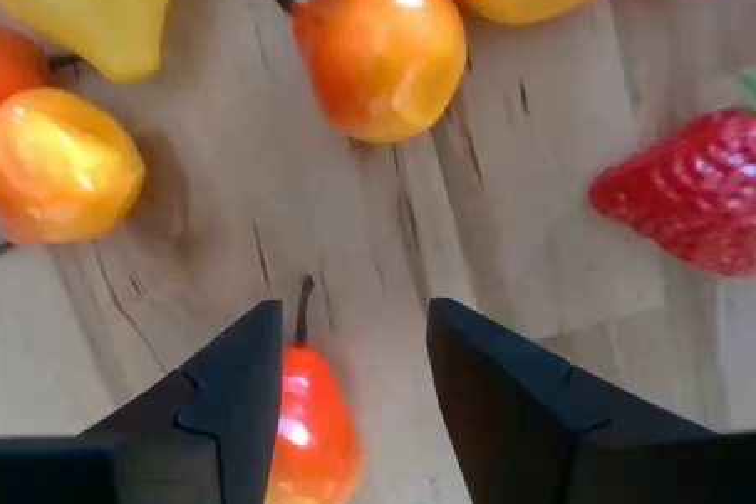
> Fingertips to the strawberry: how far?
2.6in
